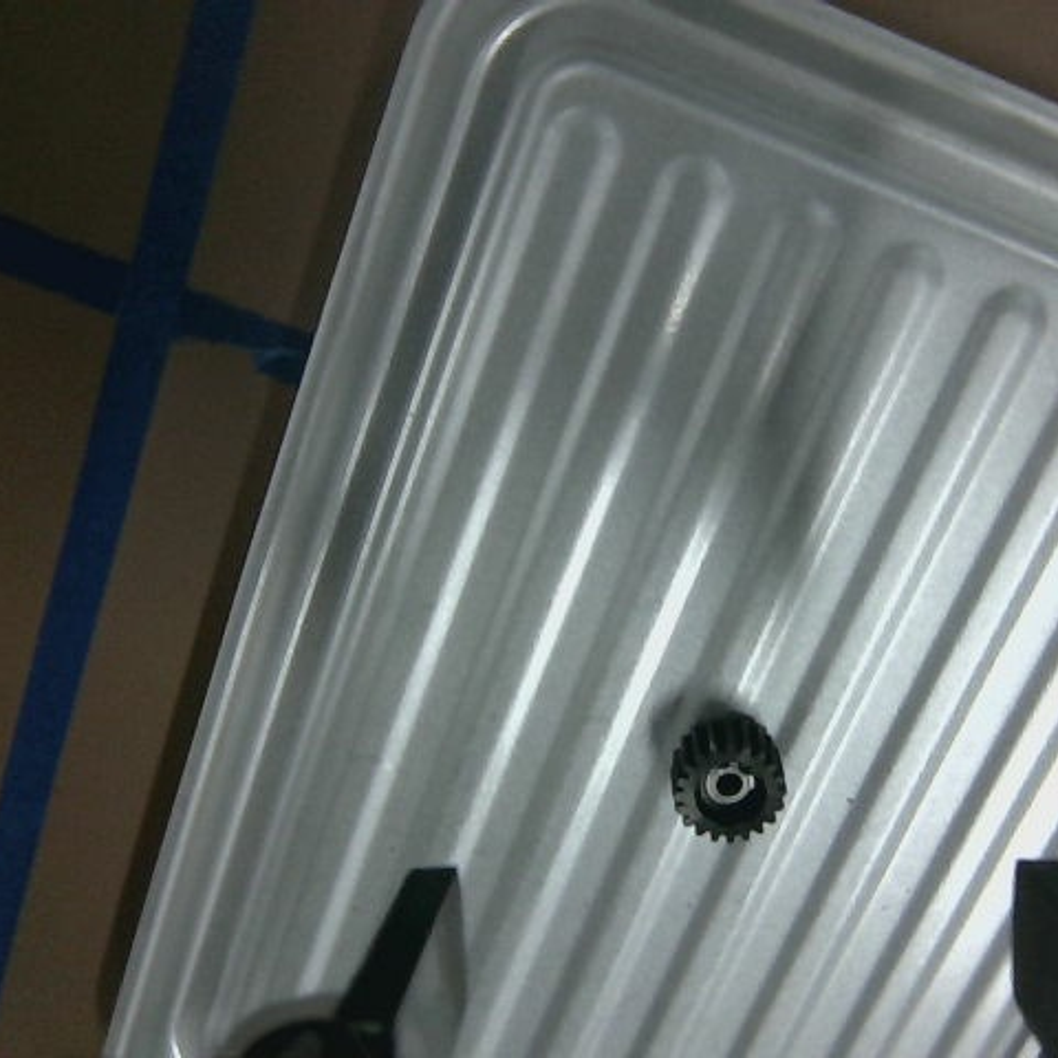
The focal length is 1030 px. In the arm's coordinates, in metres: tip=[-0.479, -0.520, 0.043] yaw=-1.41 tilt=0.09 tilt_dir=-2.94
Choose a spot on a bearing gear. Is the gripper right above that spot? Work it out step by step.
Bearing gear: at (728, 772)
Going straight down, the gripper lands at: (718, 795)
Offset right in the picture ≈ 0.002 m
Offset up in the picture ≈ 0.005 m
Picture right, in the arm's axes = (cos(yaw), sin(yaw)) = (cos(-1.41), sin(-1.41)) = (0.160, -0.987)
Picture up, in the arm's axes = (-sin(yaw), cos(yaw)) = (0.987, 0.160)
Move = offset right · picture right + offset up · picture up = 0.002 · (0.160, -0.987) + 0.005 · (0.987, 0.160) = (0.005, -0.001) m
Target = tip + move = (-0.479, -0.520) + (0.005, -0.001) = (-0.474, -0.521) m
Distance to move = √(0.005² + (-0.001)²) = 0.005 m
Lined up (within 0.02 m)? 0.005 < 0.02, so yes
